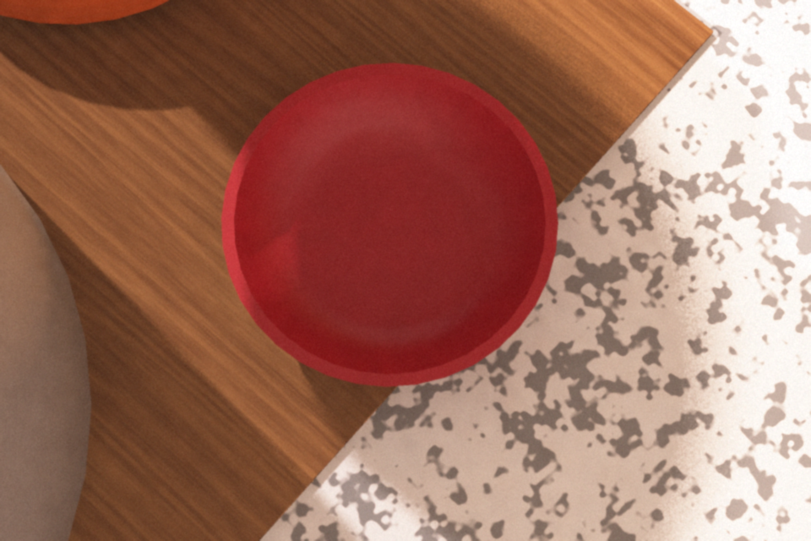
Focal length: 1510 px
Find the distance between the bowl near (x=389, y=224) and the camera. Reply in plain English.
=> Somewhere near 0.377 m.
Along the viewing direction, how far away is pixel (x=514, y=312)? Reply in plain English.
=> Maybe 0.356 m.
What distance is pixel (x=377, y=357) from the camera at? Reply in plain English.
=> Depth: 0.362 m.
